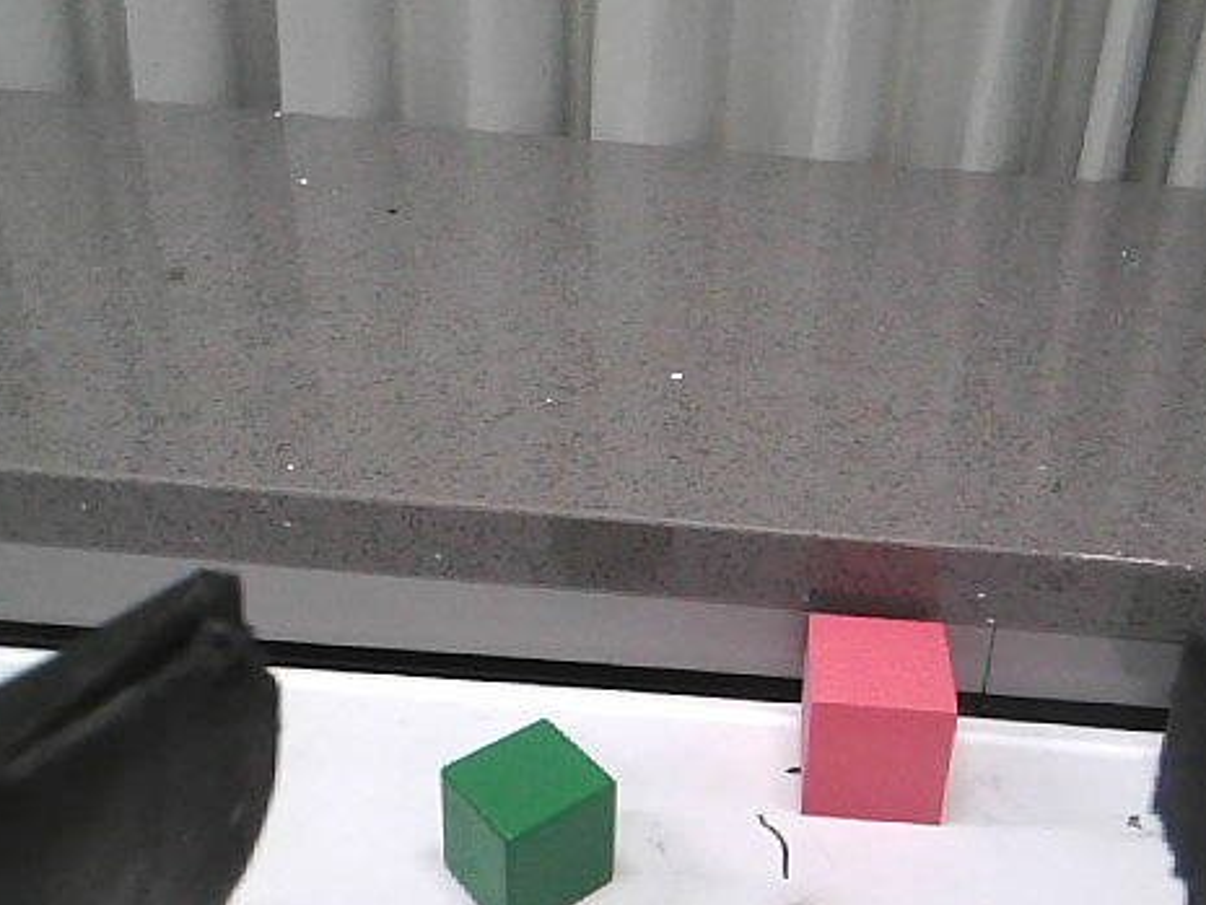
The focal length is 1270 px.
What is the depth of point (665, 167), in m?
1.067
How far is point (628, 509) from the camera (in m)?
0.566
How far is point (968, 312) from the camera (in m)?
0.809
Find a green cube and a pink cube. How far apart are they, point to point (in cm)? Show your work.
Green cube: at (525, 802), depth ≈ 46.4 cm
Pink cube: at (877, 672), depth ≈ 52.7 cm
Difference across the image ≈ 13.9 cm
Depth difference = 52.7 - 46.4 = 6.3 cm
Total distance = √(difference across the image² + depth difference²) = √(13.9² + 6.3²) = 15.3 cm
